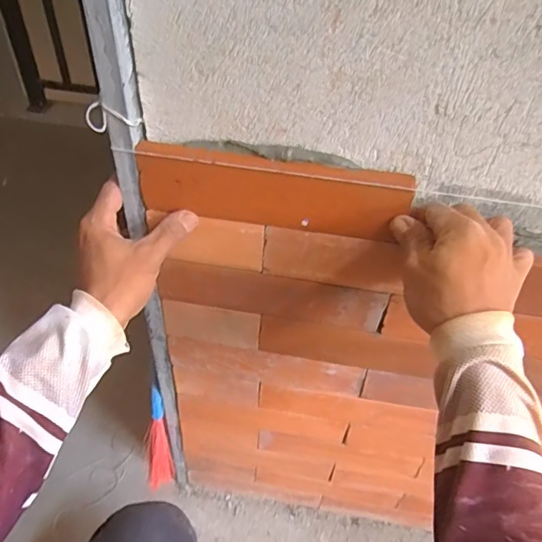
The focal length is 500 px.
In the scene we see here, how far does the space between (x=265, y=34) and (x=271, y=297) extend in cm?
25.2

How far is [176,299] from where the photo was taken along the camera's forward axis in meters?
0.544

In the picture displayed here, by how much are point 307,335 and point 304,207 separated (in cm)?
17.3

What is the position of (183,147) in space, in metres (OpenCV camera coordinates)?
(-0.073, -0.103, 0.420)

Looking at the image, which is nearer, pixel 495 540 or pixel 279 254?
pixel 495 540

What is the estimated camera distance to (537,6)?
31.5cm

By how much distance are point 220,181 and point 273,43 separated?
4.50 inches

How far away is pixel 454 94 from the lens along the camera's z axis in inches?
14.27

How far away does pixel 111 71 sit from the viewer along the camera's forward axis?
1.198 feet

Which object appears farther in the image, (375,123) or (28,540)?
(28,540)

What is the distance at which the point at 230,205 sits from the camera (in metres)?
0.435

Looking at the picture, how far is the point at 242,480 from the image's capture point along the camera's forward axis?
33.14 inches

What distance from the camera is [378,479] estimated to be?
2.473 feet

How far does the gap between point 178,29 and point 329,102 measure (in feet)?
0.399

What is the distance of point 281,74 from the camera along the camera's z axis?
0.372m

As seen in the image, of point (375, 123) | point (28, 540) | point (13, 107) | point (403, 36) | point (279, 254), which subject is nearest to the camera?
point (403, 36)

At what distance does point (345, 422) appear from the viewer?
65.8 centimetres

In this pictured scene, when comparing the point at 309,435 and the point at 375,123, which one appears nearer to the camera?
the point at 375,123

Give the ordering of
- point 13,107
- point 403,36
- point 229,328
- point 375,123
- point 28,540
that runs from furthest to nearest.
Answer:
point 13,107
point 28,540
point 229,328
point 375,123
point 403,36

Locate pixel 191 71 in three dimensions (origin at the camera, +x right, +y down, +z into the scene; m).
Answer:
(-0.060, -0.151, 0.381)

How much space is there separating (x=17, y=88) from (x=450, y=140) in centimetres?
156.3

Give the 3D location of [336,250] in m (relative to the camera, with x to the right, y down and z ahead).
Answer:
(0.059, -0.018, 0.450)

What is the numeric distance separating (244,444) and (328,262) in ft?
1.332
